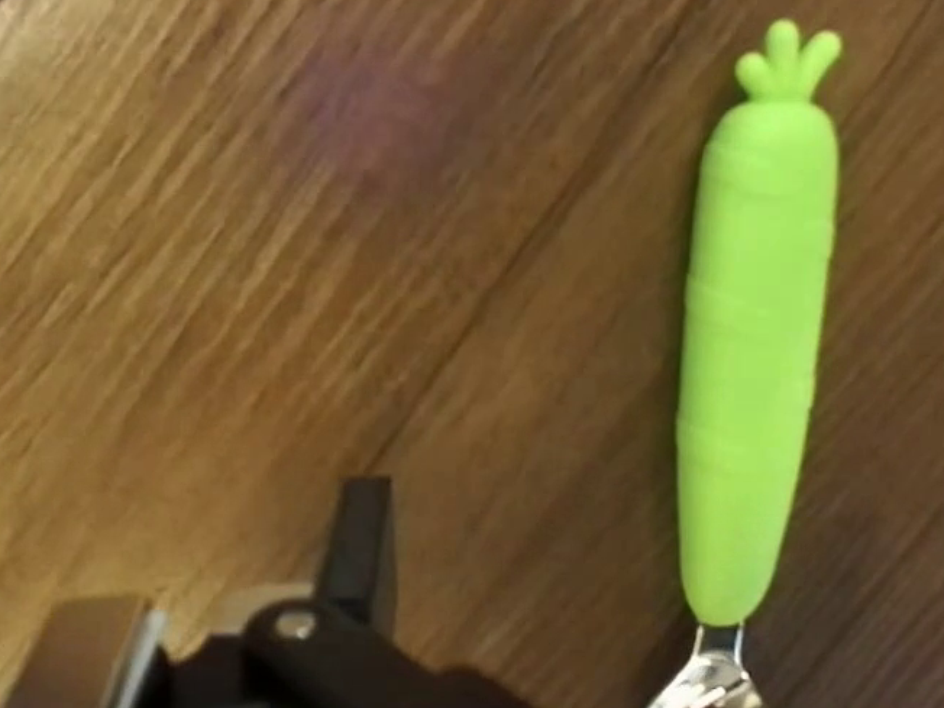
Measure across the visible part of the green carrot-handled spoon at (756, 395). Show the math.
Real span ≈ 2.2 cm
Opposite edges: (681, 386), (812, 402)
Apparent span = sqrt((812 - 681)^2 + (402 - 386)^2) = 132 px
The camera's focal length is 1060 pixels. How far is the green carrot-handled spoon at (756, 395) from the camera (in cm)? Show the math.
Distance from the camera = focal length * real span / apparent span = 1060 * 2.2 / 132 = 17.7 cm
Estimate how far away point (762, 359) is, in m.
0.168
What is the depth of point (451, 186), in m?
0.163
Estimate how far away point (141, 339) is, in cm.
16.3
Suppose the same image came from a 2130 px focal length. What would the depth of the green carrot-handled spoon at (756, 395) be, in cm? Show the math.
Distance from the camera = focal length * real span / apparent span = 2130 * 2.2 / 132 = 35.5 cm
